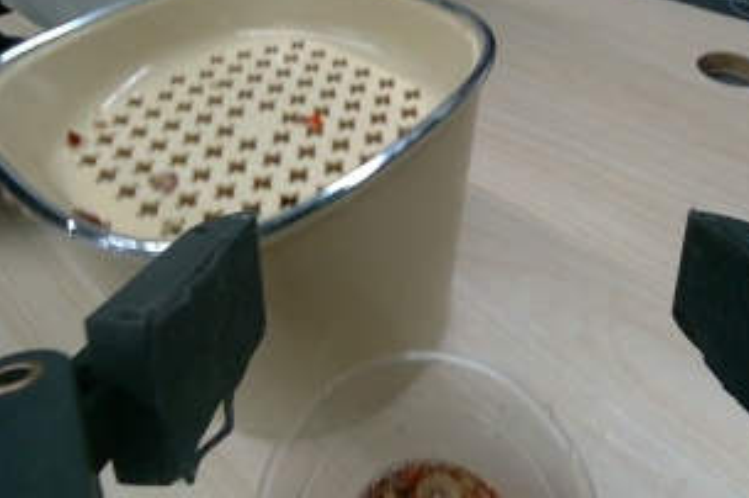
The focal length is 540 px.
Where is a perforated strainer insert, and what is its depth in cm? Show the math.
Pixel: (242, 126)
Opposite edges: (64, 183), (404, 81)
Apparent size = √((404 − 64)² + (183 − 81)²) = 355 px
True size ≈ 11.9 cm
Distance = focal length × true size ÷ apparent size = 540 × 11.9 ÷ 355 = 18.1 cm
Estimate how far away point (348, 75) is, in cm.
21.0
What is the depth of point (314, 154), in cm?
17.9
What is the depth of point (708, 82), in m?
0.383
